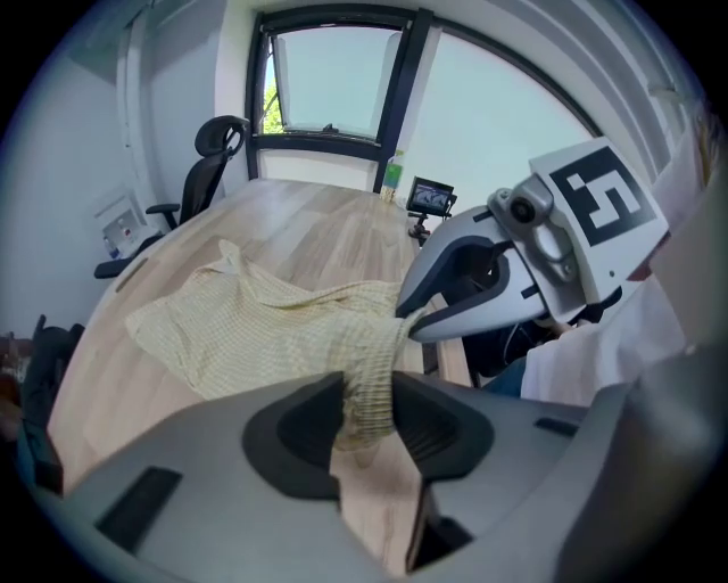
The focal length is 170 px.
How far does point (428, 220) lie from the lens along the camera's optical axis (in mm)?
525

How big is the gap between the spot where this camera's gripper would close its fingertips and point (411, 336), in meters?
0.037

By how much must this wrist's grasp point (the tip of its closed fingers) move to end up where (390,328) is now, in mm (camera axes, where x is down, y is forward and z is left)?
(-26, 8, -10)

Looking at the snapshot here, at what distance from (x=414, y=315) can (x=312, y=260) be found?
258 millimetres

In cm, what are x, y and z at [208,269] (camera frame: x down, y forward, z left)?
(-3.6, 24.7, 28.4)

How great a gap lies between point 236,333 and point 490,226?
296mm

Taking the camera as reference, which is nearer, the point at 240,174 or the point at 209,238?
the point at 209,238

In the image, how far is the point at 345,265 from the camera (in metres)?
0.335

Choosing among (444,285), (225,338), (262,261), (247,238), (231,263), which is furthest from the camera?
(247,238)

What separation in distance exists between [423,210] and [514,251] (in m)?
0.388

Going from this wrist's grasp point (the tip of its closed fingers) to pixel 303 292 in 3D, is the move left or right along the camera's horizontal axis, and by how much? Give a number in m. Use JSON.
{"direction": "left", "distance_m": 0.105}

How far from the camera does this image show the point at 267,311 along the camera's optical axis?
22.4 cm

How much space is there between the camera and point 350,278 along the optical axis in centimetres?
31.4

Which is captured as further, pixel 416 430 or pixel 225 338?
pixel 225 338

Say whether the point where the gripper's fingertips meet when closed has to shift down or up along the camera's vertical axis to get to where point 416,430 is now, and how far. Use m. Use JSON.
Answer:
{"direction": "down", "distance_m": 0.019}

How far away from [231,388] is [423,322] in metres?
0.197

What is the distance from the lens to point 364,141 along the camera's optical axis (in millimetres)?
795

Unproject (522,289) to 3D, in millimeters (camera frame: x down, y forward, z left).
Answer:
(0, 88, -102)

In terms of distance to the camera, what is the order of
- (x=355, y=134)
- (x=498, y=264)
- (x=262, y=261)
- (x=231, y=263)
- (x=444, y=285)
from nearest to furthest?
(x=498, y=264), (x=444, y=285), (x=231, y=263), (x=262, y=261), (x=355, y=134)

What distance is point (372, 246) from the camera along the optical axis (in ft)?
1.306

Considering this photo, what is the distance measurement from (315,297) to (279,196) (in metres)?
0.498

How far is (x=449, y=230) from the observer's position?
0.406 ft

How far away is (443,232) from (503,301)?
0.068 meters

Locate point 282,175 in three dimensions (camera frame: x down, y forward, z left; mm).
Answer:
(-804, 1016, 584)

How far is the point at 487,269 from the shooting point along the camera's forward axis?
0.129 meters

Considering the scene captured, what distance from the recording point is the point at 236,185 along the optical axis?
855mm

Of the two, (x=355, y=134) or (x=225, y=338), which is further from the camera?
(x=355, y=134)
